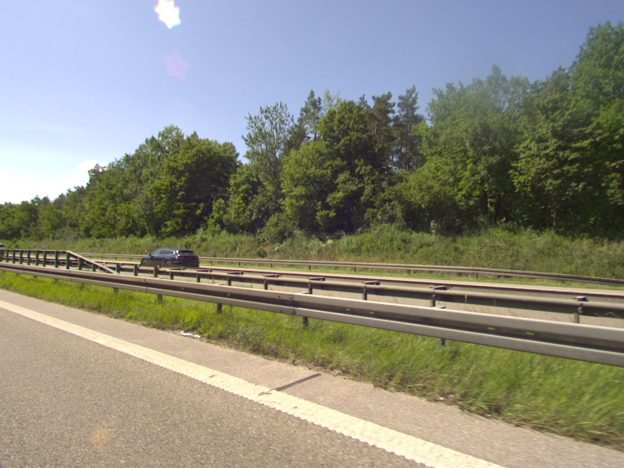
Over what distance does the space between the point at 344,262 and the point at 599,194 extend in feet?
55.1

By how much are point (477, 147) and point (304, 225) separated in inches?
764

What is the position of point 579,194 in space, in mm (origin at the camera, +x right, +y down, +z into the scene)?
(15787, -2294, 25113)

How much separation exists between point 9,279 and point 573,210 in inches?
1362

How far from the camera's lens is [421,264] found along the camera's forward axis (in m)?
28.0

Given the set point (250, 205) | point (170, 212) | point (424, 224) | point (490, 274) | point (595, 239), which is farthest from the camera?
point (170, 212)

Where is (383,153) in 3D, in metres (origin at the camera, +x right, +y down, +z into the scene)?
(6.71, -7.35, 39.24)

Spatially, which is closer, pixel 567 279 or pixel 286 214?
pixel 567 279

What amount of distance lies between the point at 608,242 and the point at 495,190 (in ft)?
27.3

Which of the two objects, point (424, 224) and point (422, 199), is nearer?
point (422, 199)

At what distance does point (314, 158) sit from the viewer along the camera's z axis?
3868 cm

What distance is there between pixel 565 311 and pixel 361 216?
31008 millimetres

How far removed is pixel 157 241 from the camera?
5615 cm

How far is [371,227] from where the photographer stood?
34525 millimetres

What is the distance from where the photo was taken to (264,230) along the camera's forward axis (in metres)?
44.5

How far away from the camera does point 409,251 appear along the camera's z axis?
3055 cm

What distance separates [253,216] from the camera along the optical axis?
146 ft

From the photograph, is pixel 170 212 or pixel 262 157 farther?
pixel 170 212

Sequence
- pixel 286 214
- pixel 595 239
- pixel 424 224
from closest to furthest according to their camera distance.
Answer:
pixel 595 239
pixel 424 224
pixel 286 214

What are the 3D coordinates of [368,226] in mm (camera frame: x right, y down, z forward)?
(4894, -648, 36253)

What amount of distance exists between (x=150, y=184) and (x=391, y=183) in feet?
129

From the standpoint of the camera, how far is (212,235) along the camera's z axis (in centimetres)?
4859

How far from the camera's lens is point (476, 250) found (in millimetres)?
27046
